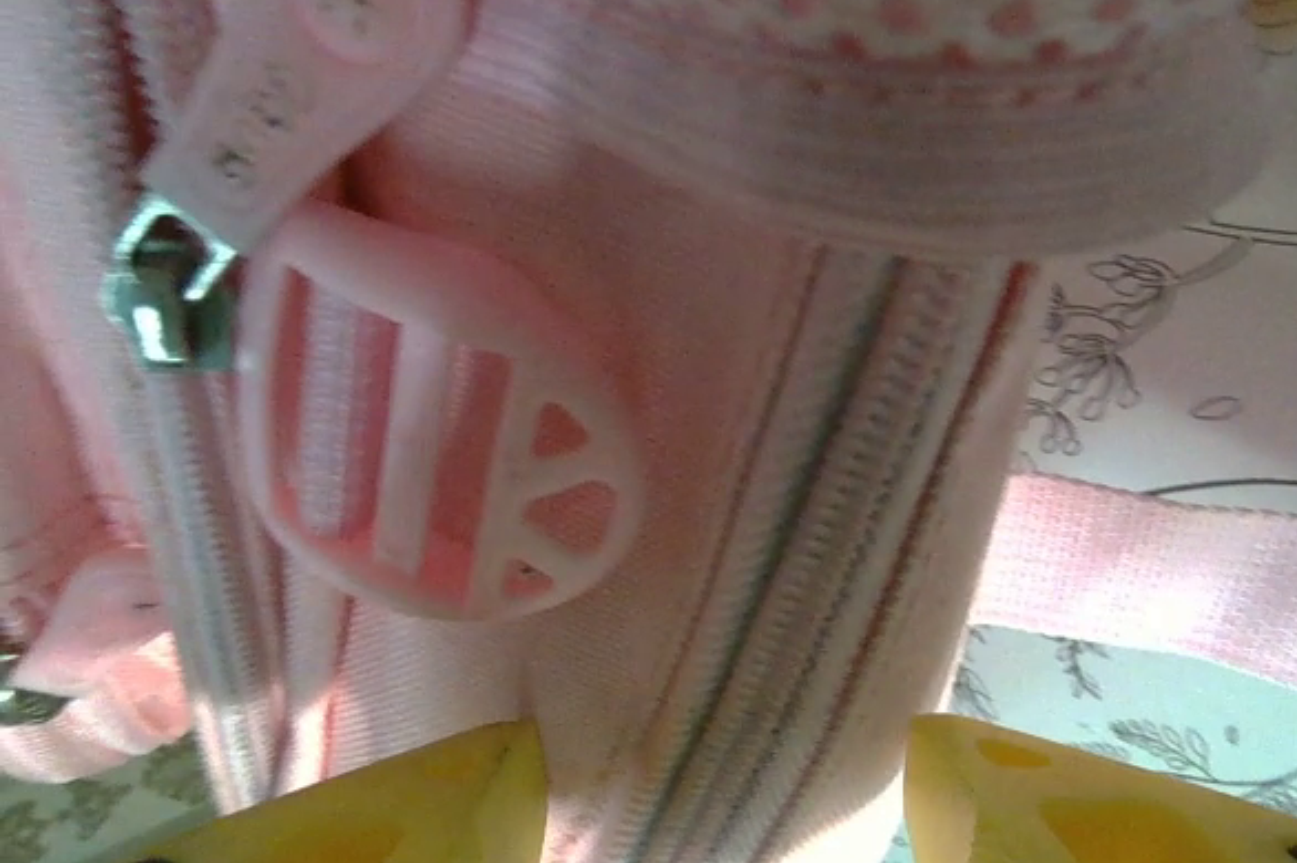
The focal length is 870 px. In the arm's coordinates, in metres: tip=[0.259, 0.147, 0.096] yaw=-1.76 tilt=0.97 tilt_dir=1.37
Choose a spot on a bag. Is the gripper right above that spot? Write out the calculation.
Bag: pixel (775, 563)
Spot straight below the gripper: (725, 757)
Error right in the image ~ 0.006 m
Error up in the image ~ 0.028 m
Image right, in the arm's axes = (cos(yaw), sin(yaw)) = (cos(-1.76), sin(-1.76)) = (-0.188, -0.982)
Image up, in the arm's axes = (-sin(yaw), cos(yaw)) = (0.982, -0.188)
Move = error right * image right + error up * image up = 0.006 * (-0.188, -0.982) + 0.028 * (0.982, -0.188) = (0.026, -0.011) m
Goal = tip + move = (0.259, 0.147) + (0.026, -0.011) = (0.285, 0.136) m
Distance to move = sqrt(0.026**2 + (-0.011)**2) = 0.028 m
Lined up (within 0.02 m)? 0.028 >= 0.02, so no
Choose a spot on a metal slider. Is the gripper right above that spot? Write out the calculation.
Metal slider: pixel (160, 297)
Spot straight below the gripper: (725, 757)
Error right in the image ~ -0.029 m
Error up in the image ~ 0.051 m
Image right, in the arm's axes = (cos(yaw), sin(yaw)) = (cos(-1.76), sin(-1.76)) = (-0.188, -0.982)
Image up, in the arm's axes = (-sin(yaw), cos(yaw)) = (0.982, -0.188)
Move = error right * image right + error up * image up = -0.029 * (-0.188, -0.982) + 0.051 * (0.982, -0.188) = (0.056, 0.019) m
Goal = tip + move = (0.259, 0.147) + (0.056, 0.019) = (0.315, 0.166) m
Distance to move = sqrt(0.056**2 + 0.019**2) = 0.059 m
Lined up (within 0.02 m)? 0.059 >= 0.02, so no
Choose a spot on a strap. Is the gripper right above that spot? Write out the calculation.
Strap: pixel (1218, 585)
Spot straight below the gripper: (725, 757)
Error right in the image ~ 0.012 m
Error up in the image ~ -0.004 m
Image right, in the arm's axes = (cos(yaw), sin(yaw)) = (cos(-1.76), sin(-1.76)) = (-0.188, -0.982)
Image up, in the arm's axes = (-sin(yaw), cos(yaw)) = (0.982, -0.188)
Move = error right * image right + error up * image up = 0.012 * (-0.188, -0.982) + (-0.004) * (0.982, -0.188) = (-0.006, -0.011) m
Goal = tip + move = (0.259, 0.147) + (-0.006, -0.011) = (0.253, 0.136) m
Distance to move = sqrt((-0.006)**2 + (-0.011)**2) = 0.013 m
Lined up (within 0.02 m)? 0.013 < 0.02, so yes
